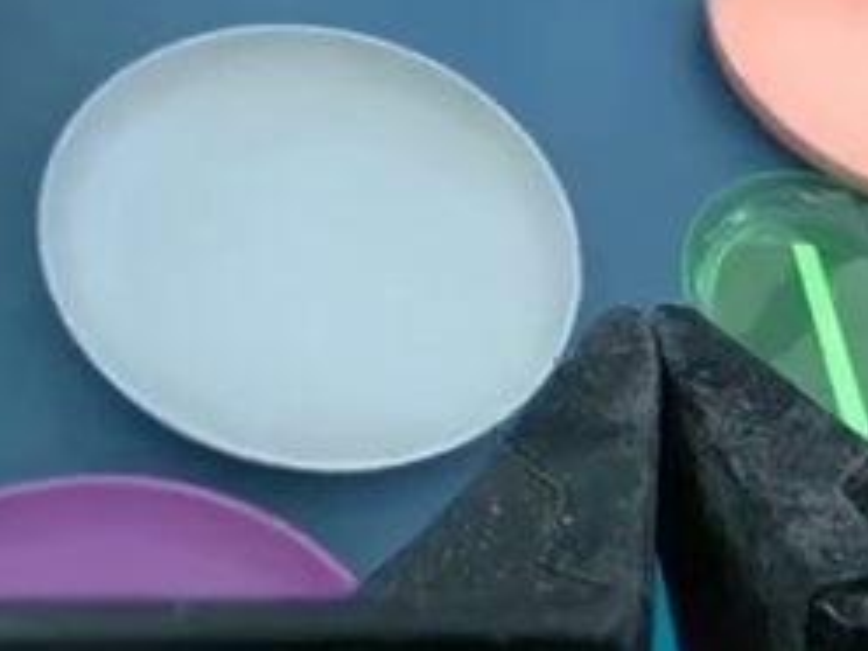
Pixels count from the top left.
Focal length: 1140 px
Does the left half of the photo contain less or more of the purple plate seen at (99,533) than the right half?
more
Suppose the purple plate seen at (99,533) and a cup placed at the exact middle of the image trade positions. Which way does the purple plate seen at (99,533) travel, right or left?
right
